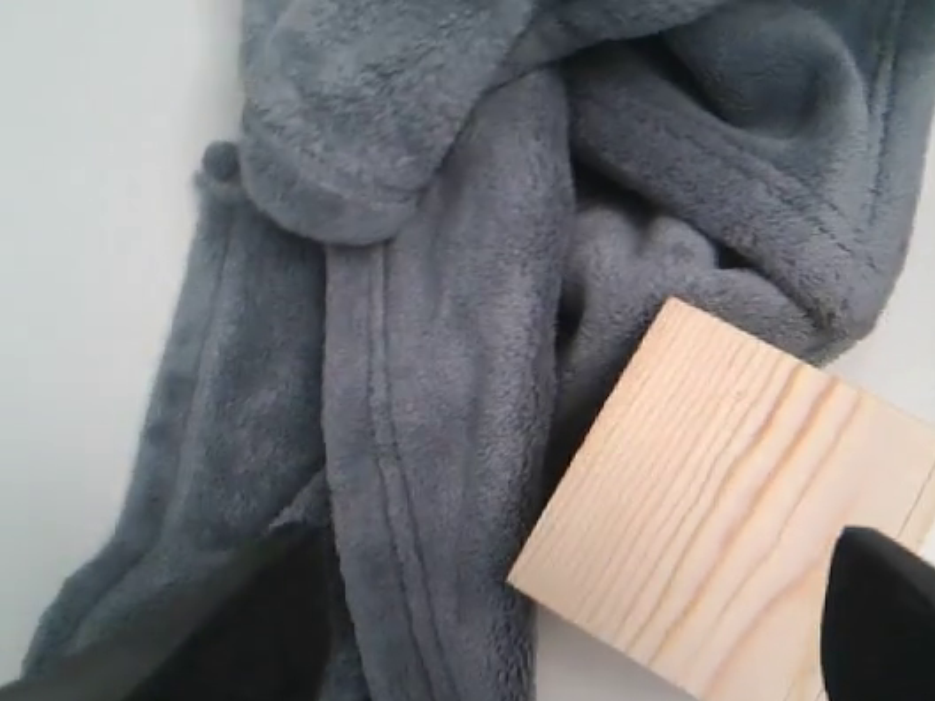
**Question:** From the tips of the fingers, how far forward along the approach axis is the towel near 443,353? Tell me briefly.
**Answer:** 140mm from the fingertips.

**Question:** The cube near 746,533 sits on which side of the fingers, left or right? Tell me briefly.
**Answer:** I'm going with right.

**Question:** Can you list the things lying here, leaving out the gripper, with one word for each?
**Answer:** Cloth, block

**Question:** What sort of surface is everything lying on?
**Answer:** Everything is lying on a plain white surface.

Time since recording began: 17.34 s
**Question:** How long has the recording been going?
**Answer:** The recording has been going for 17.34 s.

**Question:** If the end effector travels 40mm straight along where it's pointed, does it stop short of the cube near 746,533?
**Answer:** Yes.

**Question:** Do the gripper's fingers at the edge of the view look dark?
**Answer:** Yes, they look black.

